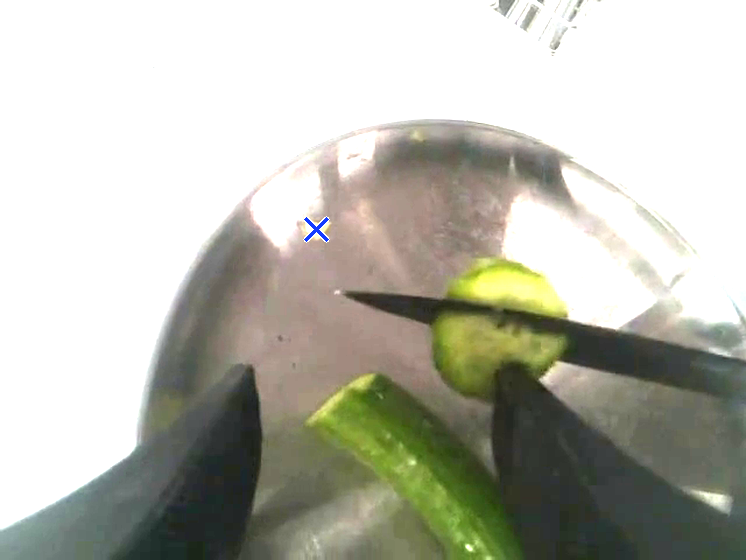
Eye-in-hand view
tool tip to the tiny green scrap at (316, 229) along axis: 0.111 metres.
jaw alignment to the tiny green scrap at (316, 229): 0.023 metres to the left / 0.003 metres up.
